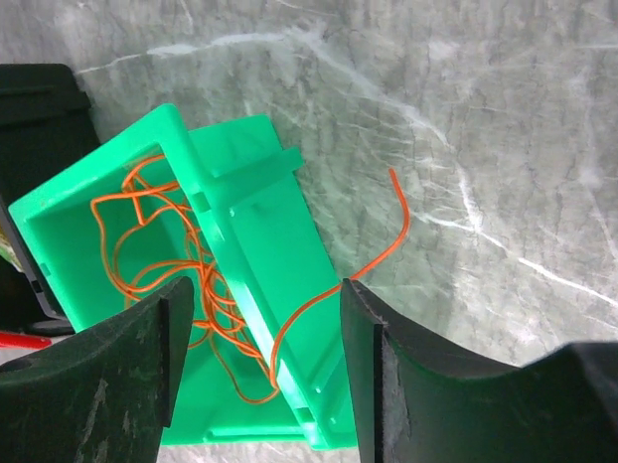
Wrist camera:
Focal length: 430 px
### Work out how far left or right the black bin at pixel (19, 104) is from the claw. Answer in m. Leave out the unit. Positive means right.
-0.131

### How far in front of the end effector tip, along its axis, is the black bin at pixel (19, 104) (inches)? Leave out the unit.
4.4

